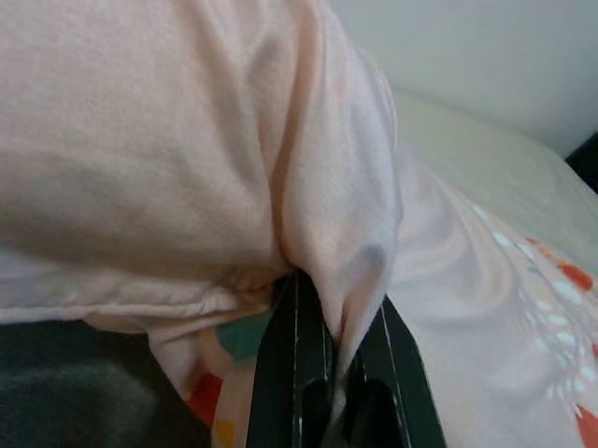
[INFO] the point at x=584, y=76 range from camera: 0.901 meters.
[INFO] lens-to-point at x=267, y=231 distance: 0.082 meters.
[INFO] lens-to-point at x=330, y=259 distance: 0.074 meters.
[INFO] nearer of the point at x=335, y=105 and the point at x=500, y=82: The point at x=335, y=105.
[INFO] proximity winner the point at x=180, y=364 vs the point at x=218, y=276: The point at x=218, y=276.
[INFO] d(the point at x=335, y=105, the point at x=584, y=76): 1.097 meters.
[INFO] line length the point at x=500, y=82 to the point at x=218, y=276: 0.976 meters.
